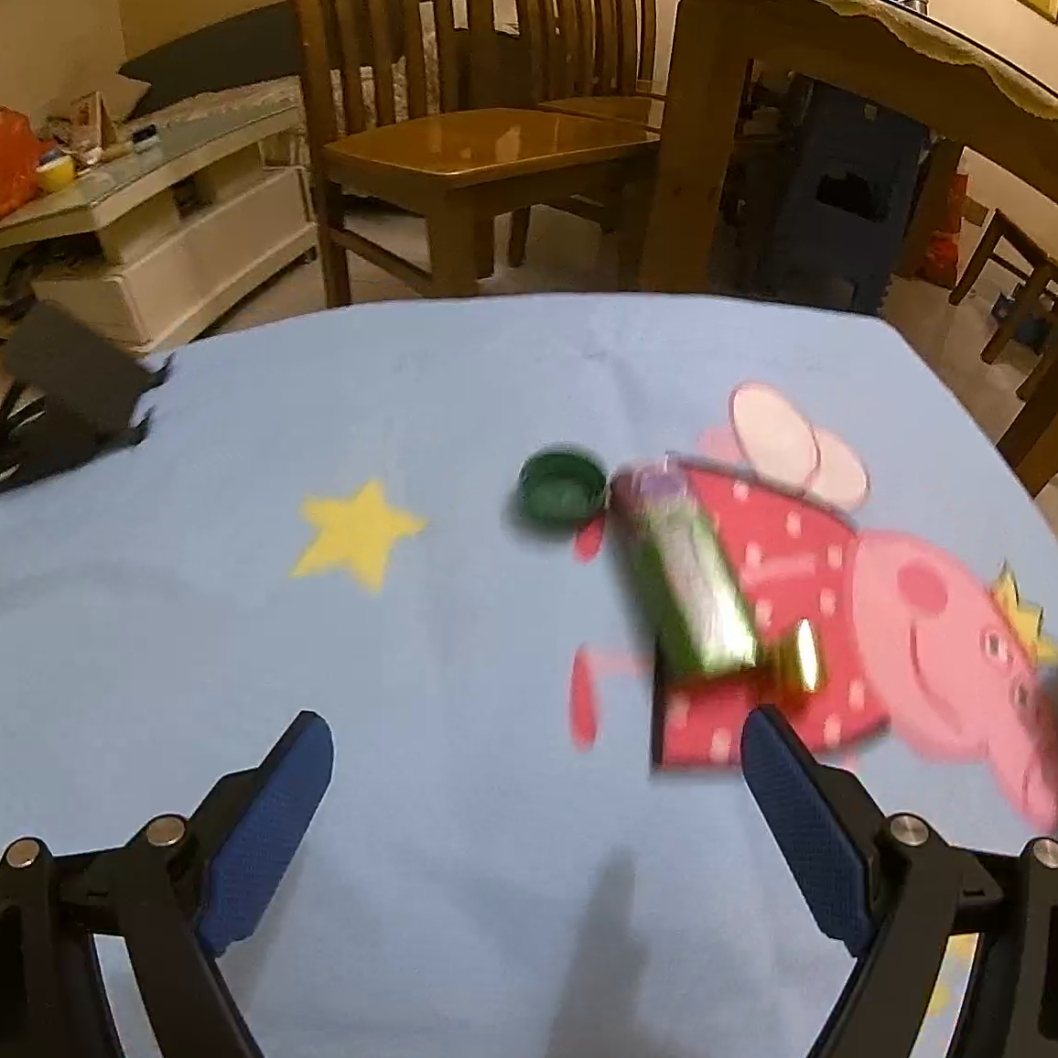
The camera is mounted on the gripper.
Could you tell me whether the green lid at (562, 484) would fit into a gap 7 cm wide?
Yes.
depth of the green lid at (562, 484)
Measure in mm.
202
